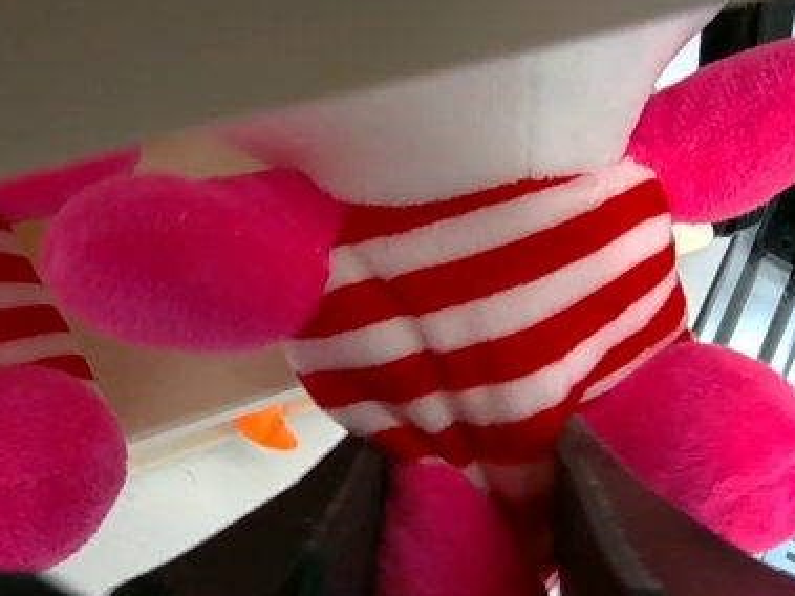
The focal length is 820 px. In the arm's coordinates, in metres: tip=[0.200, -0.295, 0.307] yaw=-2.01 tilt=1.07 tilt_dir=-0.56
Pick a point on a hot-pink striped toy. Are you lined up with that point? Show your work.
Hot-pink striped toy: pixel (485, 353)
Spot straight below the gripper: (469, 436)
Error right in the image ≈ -0.003 m
Error up in the image ≈ 0.011 m
Image right, in the arm's axes = (cos(yaw), sin(yaw)) = (cos(-2.01), sin(-2.01)) = (-0.425, -0.905)
Image up, in the arm's axes = (-sin(yaw), cos(yaw)) = (0.905, -0.425)
Move = error right * image right + error up * image up = -0.003 * (-0.425, -0.905) + 0.011 * (0.905, -0.425) = (0.011, -0.002) m
New position = tip + move = (0.200, -0.295) + (0.011, -0.002) = (0.211, -0.297) m
Distance to move = sqrt(0.011^2 + (-0.002)^2) = 0.011 m
Lined up (within 0.02 m)? 0.011 < 0.02, so yes
